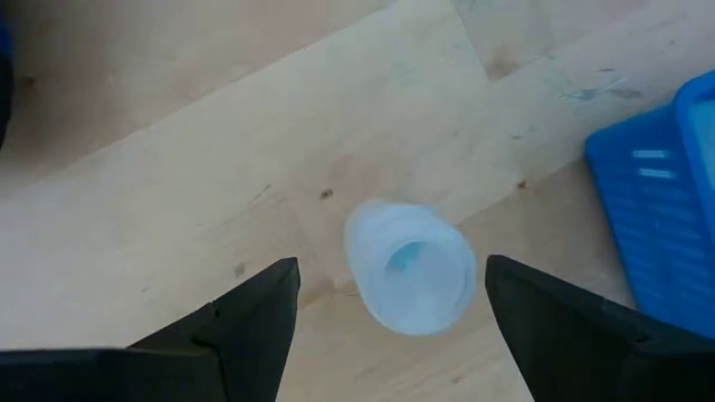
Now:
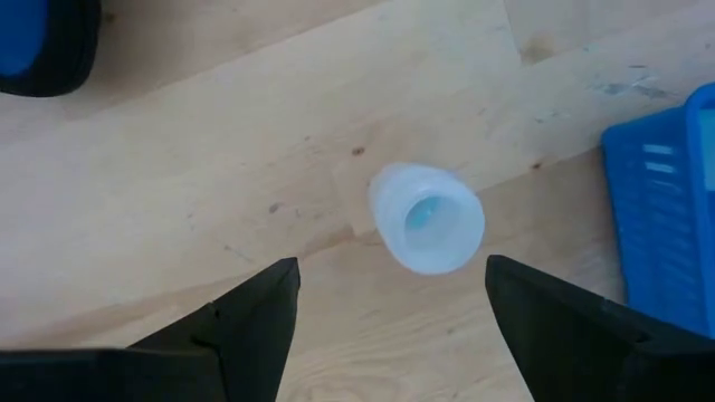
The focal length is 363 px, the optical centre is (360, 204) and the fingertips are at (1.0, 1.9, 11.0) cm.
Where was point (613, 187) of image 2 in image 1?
[606, 196]
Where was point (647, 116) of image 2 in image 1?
[630, 119]
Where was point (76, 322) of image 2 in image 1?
out of view
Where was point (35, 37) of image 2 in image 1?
out of view
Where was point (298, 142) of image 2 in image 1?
[258, 192]
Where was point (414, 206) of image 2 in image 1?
[391, 254]
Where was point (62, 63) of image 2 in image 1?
out of view
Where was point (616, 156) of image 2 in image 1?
[604, 165]
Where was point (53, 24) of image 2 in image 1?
out of view
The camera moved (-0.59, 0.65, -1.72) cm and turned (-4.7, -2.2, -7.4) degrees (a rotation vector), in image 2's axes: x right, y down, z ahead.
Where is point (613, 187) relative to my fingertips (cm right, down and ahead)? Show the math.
In image 1: (606, 196)
Lens distortion: small
Without the rotation = (606, 196) rotated by (4.7, 2.2, 7.4) degrees = (628, 199)
Shift in x = 628 - 613 = 15 px
Pixels from centre = 628 - 360 = 268 px
Depth = (focal length * move right - pixels from centre * move ahead) / shift = (363 * (-0.59) - 268 * (-1.72)) / 15 = (-214.17 - (-460.96)) / 15 = 246.79 / 15 = 16.5 cm
Right of the camera ≈ 11.7 cm
Down from the camera ≈ -0.8 cm
From the fingertips = (right, down, depth) - fingertips = (11.7, -0.8, 16.5) - (1.0, 1.9, 11.0) = (10.7, -2.7, 5.5) cm
Between the fingers? no
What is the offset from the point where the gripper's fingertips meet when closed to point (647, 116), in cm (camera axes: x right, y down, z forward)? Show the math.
In image 1: (630, 119)
Lens distortion: small
Without the rotation = (630, 119) rotated by (4.7, 2.2, 7.4) degrees = (669, 122)
Shift in x = 669 - 647 = 22 px
Pixels from centre = 669 - 360 = 309 px
Depth = (focal length * move right - pixels from centre * move ahead) / shift = (363 * (-0.59) - 309 * (-1.72)) / 22 = (-214.17 - (-531.48)) / 22 = 317.31 / 22 = 14.4 cm
Right of the camera ≈ 11.5 cm
Down from the camera ≈ -3.6 cm
From the fingertips = (right, down, depth) - fingertips = (11.5, -3.6, 14.4) - (1.0, 1.9, 11.0) = (10.5, -5.5, 3.4) cm
Between the fingers? no
